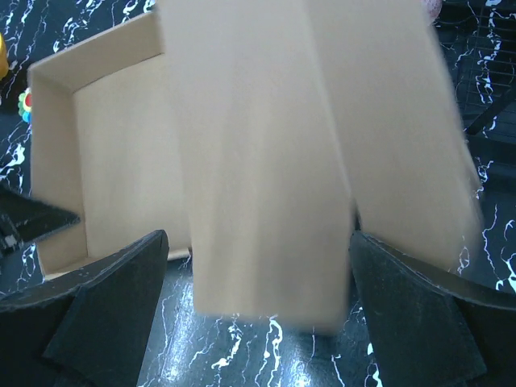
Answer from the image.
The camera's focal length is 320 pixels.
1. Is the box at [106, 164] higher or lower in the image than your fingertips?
In the image, the box at [106, 164] appears higher than the fingertips.
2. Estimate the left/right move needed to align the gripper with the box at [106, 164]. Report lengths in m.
My estimate is 0.198 m to the left.
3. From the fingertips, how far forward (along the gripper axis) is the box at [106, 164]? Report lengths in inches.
8.4 in from the fingertips.
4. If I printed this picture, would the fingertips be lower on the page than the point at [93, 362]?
No.
